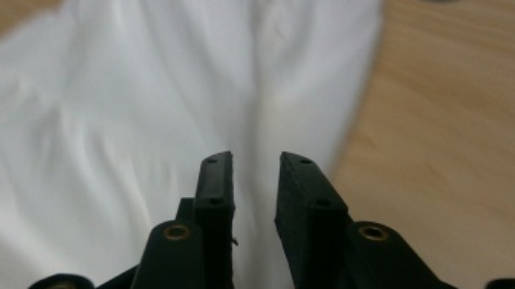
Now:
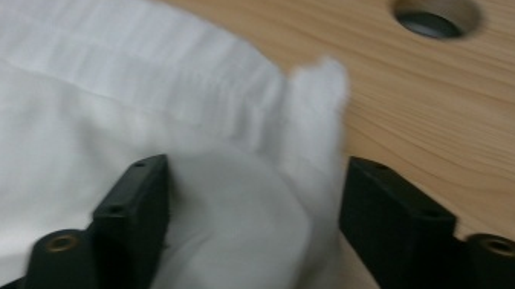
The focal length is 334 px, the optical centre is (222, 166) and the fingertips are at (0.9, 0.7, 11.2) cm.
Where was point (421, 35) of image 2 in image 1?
[422, 1]
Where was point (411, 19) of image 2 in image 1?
out of view
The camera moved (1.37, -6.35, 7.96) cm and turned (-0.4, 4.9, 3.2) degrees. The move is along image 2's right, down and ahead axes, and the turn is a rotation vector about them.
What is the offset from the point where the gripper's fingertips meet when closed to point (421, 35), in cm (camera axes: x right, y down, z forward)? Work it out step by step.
Same point in image 1: (422, 1)
Lens distortion: small
Without the rotation = (422, 1) rotated by (0.4, -4.9, -3.2) degrees = (377, -4)
Disparity in x = 377 − 421 = -44 px
Pixels from centre = 377 − 222 = 155 px
Depth = (focal length × move right − pixels from centre × move ahead) ÷ disparity = (334 × 1.37 − 155 × 7.96) ÷ (-44) = (457.58 − 1233.8) ÷ (-44) = -776.22 ÷ (-44) = 17.6 cm
Right of the camera = (x − centre x) × depth ÷ focal length = (421 − 222) × 17.6 ÷ 334 = 10.5 cm
Down from the camera = (y − centre y) × depth ÷ focal length = (35 − 166) × 17.6 ÷ 334 = -6.9 cm
From the fingertips = (right, down, depth) − fingertips = (10.5, -6.9, 17.6) − (0.9, 0.7, 11.2) = (9.6, -7.6, 6.4) cm
Between the fingers? no
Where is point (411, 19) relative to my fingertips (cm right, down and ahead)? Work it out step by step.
Same point in image 1: out of view, so can't triangulate
Estimated depth ≈ 19.5 cm
Right of the camera ≈ 11.2 cm
Down from the camera ≈ -8.7 cm
From the fingertips = (right, down, depth) − fingertips = (11.2, -8.7, 19.5) − (0.9, 0.7, 11.2) = (10.3, -9.4, 8.3) cm
Between the fingers? no
